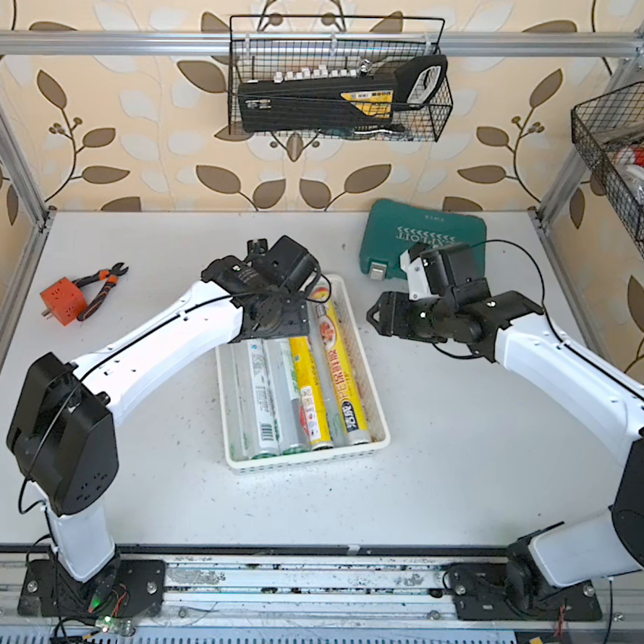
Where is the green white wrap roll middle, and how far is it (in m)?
(237, 394), 0.891 m
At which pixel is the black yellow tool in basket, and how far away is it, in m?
(370, 95), 0.823 m
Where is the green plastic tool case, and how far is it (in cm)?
(389, 229), 115.5 cm
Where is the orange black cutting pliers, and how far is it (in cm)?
(110, 277), 110.1 cm
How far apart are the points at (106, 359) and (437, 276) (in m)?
0.436
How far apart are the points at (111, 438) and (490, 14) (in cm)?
89.5
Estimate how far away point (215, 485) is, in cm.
85.5
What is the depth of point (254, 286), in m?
0.587
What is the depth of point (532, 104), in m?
1.042
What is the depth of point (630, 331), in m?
0.992
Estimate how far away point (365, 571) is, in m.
0.779
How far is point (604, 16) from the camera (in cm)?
90.7
